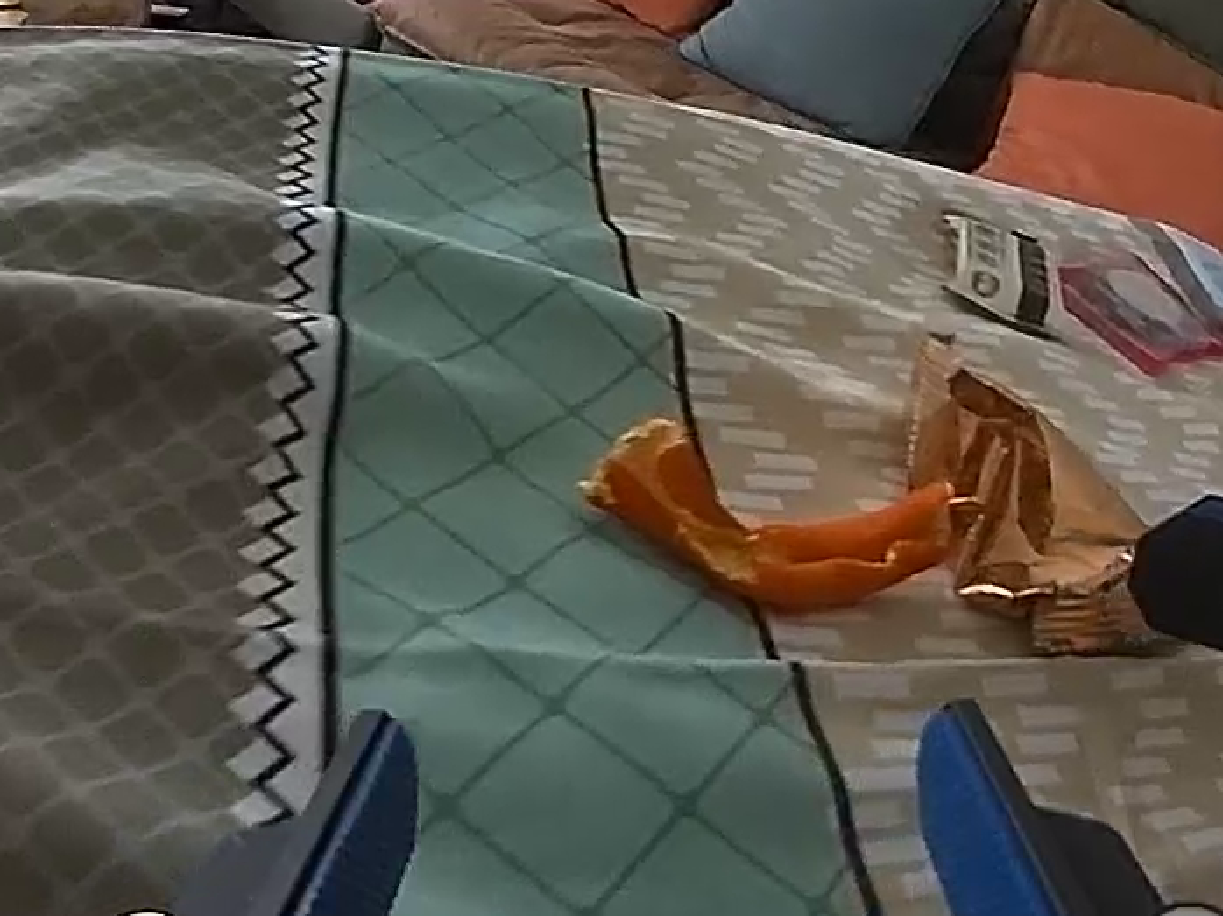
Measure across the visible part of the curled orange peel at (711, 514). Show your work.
Physical span ≈ 7.1 cm
Edges: (584, 486), (940, 565)
Apparent span = √((940 − 584)² + (565 − 486)²) = 365 px
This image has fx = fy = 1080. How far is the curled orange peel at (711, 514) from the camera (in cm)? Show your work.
Distance = focal length × physical span / apparent span = 1080 × 7.1 / 365 = 21.0 cm
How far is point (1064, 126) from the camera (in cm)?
126.8
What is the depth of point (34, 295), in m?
0.168
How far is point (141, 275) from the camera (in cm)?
19.9
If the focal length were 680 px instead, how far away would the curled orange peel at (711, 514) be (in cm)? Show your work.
Distance = focal length × physical span / apparent span = 680 × 7.1 / 365 = 13.2 cm
